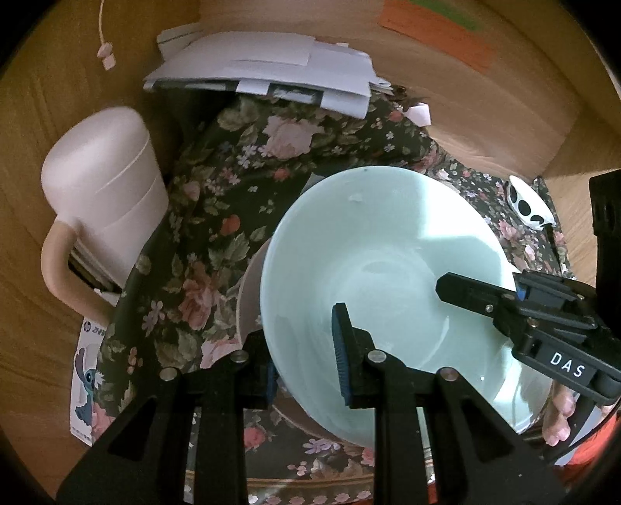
[request] Is point 268,278 farther from the camera than point 372,110, or is it the other way around?
1. point 372,110
2. point 268,278
[reply] 1
[request] How much distance lies between point 465,206 and point 446,416, point to point?
1. 12.2 cm
2. 1.6 cm
3. 3.1 cm
4. 6.2 cm
[reply] 1
[request] Along the viewing direction, how far away is point 465,206?
1. 3.0 cm
2. 12.4 cm
3. 6.1 cm
[reply] 2
[request] depth of point 203,74
1. 14.4 cm
2. 8.6 cm
3. 5.2 cm
4. 3.1 cm
[reply] 1
[request] Range to point 312,241?
1. 4.5 cm
2. 12.0 cm
3. 7.4 cm
4. 2.8 cm
[reply] 2
[request] Distance, point 203,74 to point 268,278?
1. 18.3 cm
2. 12.2 cm
[reply] 1
